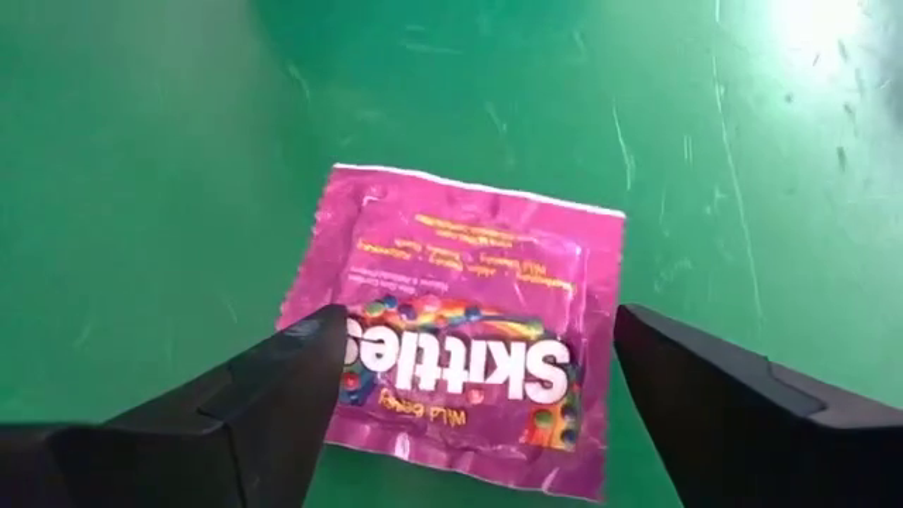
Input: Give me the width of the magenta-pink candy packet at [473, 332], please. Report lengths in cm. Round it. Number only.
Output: 8
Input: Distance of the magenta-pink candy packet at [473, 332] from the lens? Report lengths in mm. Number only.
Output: 103
